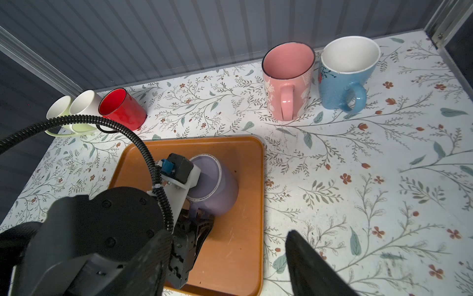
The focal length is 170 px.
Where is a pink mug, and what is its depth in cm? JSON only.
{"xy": [288, 62], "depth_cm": 32.4}
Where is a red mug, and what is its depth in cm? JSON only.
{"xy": [119, 107], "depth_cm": 42.6}
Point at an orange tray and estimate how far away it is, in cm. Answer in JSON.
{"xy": [227, 271], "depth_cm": 26.9}
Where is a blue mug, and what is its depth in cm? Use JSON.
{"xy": [350, 56], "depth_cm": 30.1}
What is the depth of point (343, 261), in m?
0.238
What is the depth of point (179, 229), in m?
0.211
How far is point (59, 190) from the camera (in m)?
0.478
